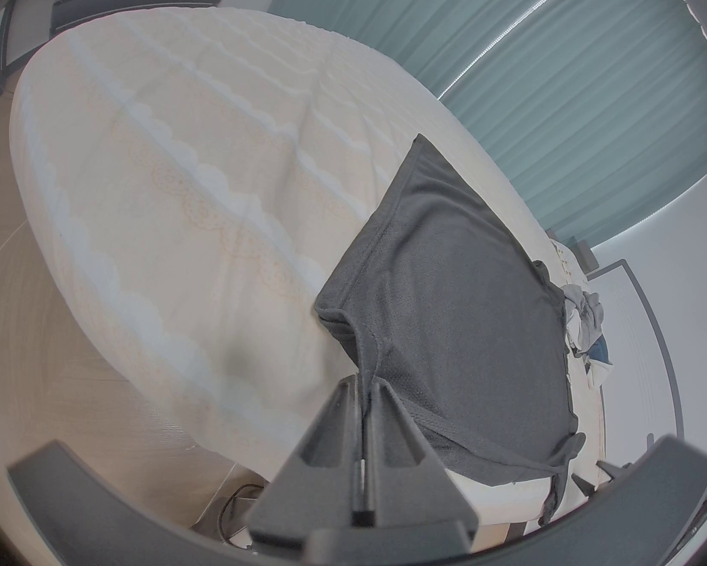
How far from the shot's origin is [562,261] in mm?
1065

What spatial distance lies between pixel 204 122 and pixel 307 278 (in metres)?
0.13

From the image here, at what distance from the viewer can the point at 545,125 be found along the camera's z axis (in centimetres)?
90.7

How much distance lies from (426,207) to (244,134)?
0.583ft

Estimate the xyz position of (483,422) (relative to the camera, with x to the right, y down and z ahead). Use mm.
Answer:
(104, 116, 148)

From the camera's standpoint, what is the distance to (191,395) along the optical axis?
0.08 m

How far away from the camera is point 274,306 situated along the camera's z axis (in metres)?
0.11

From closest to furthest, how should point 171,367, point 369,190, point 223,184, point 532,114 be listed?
point 171,367
point 223,184
point 369,190
point 532,114

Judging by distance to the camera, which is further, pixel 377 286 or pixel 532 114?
pixel 532 114

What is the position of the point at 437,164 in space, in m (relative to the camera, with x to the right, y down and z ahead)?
(0.123, -0.173, 0.283)

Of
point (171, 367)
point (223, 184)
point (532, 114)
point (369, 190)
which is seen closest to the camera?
point (171, 367)

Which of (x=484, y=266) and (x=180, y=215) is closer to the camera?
(x=180, y=215)

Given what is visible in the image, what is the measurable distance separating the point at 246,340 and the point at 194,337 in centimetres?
2.3

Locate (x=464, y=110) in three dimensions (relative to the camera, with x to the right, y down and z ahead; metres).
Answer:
(0.733, -1.137, 1.108)

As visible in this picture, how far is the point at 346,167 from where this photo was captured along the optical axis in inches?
7.03

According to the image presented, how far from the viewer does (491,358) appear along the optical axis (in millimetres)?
184

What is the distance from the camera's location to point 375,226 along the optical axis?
0.16 meters

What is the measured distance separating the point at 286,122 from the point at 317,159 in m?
0.04

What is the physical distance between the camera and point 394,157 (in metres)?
0.23

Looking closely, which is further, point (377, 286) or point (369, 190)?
point (369, 190)

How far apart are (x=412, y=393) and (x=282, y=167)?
0.553ft

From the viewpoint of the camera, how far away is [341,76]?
279 millimetres

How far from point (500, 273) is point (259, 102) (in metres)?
0.34
